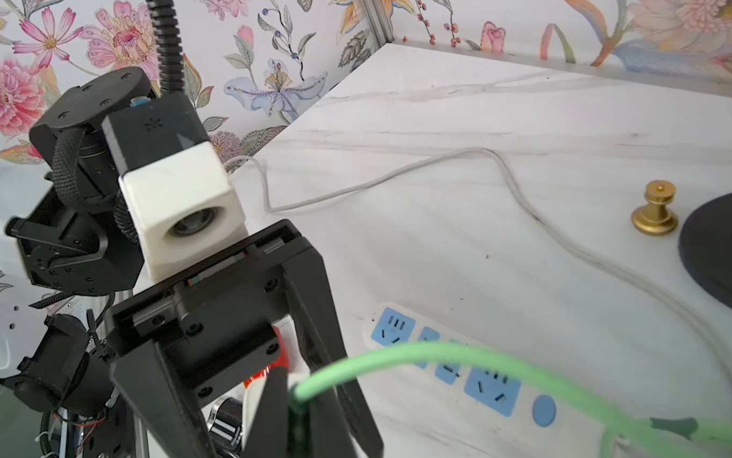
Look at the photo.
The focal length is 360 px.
### From where the camera sits, does the surface at [601, 375] lie nearer than the surface at [176, 330]?
No

### Depth of the surface at [244, 352] from the viewer (mm)? Roughly is fine. Leave out the unit.
169

### Which of the surface at [288, 206] or the surface at [176, 455] is the shorter distance from the camera?
surface at [176, 455]

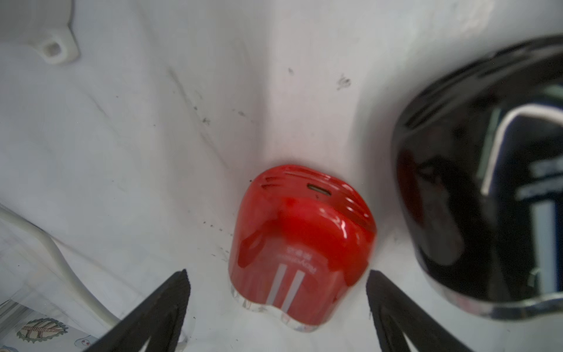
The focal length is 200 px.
### From where the camera sits, does the surface at [430, 64] lie nearer than the surface at [162, 123]?
Yes

### Depth of the surface at [390, 227] from the viewer (mm)? Roughly is fine. Leave out the unit.
92

### Which of the surface at [242, 317] or the surface at [373, 287] is the shorter distance from the camera?
surface at [373, 287]

